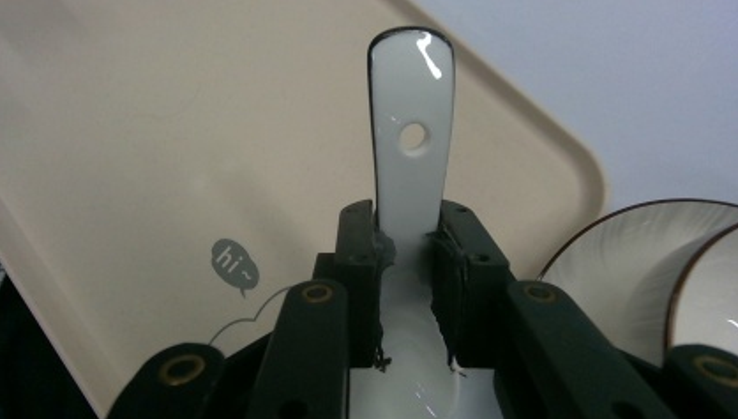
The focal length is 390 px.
Is point 281,220 more distant from the camera than 30 centimetres? (Y/N)
N
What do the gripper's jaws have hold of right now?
A white, glossy spoon
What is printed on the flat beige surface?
It has a small grey speech bubble with "hi~" in it, next to a thin curved line.
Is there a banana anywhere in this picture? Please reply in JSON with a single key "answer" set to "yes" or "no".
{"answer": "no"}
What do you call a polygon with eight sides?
An octagon
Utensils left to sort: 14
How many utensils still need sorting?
14 utensils
